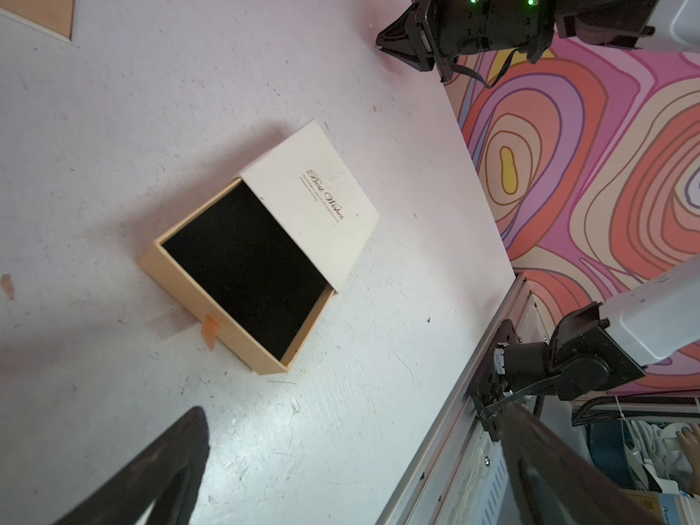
Which object lies further away from the lens, the spot at (x=116, y=30) or the spot at (x=93, y=187)?
The spot at (x=116, y=30).
Which object lies further away from the lens, the spot at (x=209, y=352) or the spot at (x=190, y=283)?
The spot at (x=209, y=352).
Which object lies further away from the lens, the spot at (x=206, y=376) or the spot at (x=332, y=100)?
The spot at (x=332, y=100).
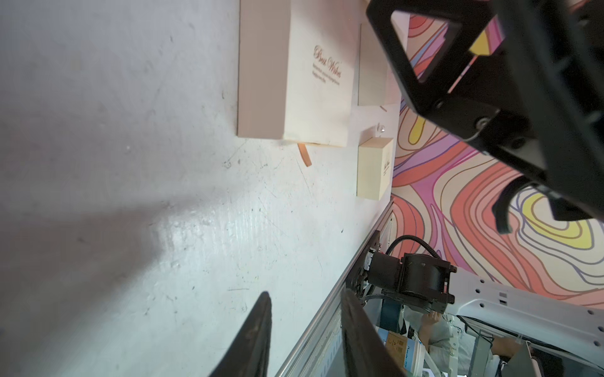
Which object lies further away from the lens, the spot at (x=454, y=185) or the spot at (x=104, y=355)?
The spot at (x=454, y=185).
Which object lies further away from the lens, the spot at (x=429, y=155) or the spot at (x=320, y=196)?
The spot at (x=429, y=155).
Which object lies further away from the lens, the spot at (x=54, y=56) or the spot at (x=408, y=288)?
The spot at (x=408, y=288).
